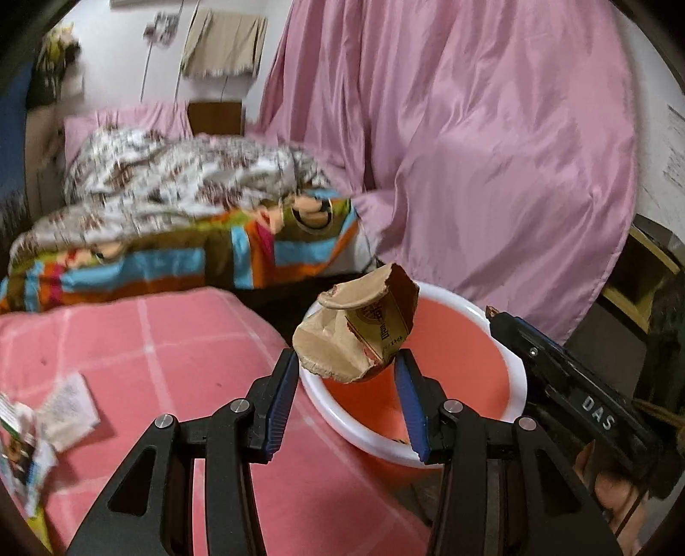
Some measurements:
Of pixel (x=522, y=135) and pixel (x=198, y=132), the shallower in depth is pixel (x=522, y=135).
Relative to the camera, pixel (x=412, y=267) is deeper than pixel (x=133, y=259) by 8.4 inches.
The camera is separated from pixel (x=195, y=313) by 9.5 inches.
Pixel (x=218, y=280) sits 22.4 inches from the camera.
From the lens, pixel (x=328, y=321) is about 4.9 inches away.
